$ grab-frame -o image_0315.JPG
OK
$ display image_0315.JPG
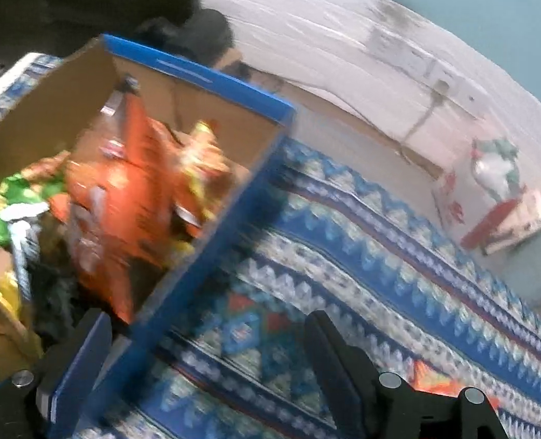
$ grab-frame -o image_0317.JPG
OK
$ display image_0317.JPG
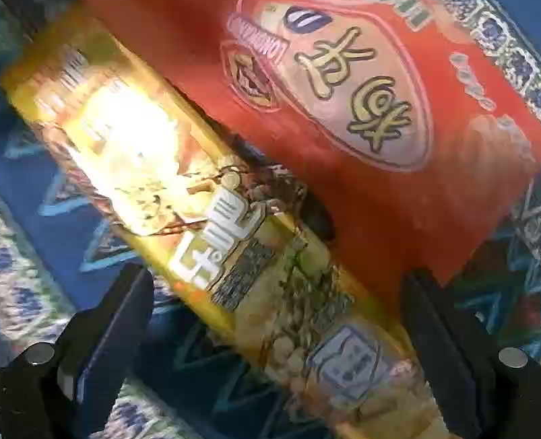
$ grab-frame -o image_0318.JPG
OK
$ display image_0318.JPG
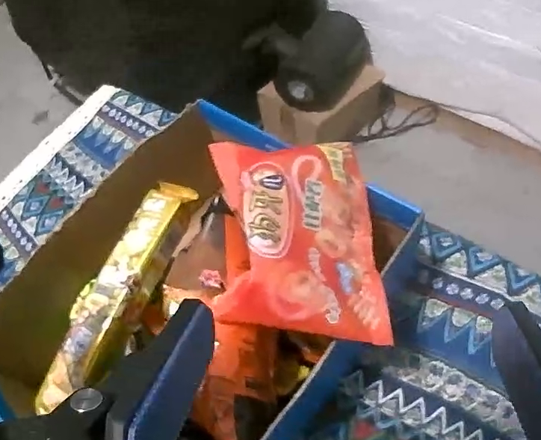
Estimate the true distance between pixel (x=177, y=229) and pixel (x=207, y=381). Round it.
14 centimeters.
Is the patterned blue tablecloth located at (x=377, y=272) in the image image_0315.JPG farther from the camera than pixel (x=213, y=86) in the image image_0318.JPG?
No.
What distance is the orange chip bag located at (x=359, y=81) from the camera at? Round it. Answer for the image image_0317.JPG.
10 centimeters.
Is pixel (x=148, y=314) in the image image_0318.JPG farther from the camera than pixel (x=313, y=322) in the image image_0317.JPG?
Yes.
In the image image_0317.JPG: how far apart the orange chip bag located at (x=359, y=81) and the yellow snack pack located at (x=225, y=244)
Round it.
6 centimeters.
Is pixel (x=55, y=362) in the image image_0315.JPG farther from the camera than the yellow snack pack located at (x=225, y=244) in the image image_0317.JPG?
No.
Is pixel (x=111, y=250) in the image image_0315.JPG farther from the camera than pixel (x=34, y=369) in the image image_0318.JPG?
No.
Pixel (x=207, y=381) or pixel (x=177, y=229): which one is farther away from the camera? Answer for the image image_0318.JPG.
Pixel (x=177, y=229).
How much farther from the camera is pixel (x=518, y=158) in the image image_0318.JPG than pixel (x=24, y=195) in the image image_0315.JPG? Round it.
64 centimeters.
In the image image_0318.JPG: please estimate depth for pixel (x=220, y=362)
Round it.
25 centimeters.
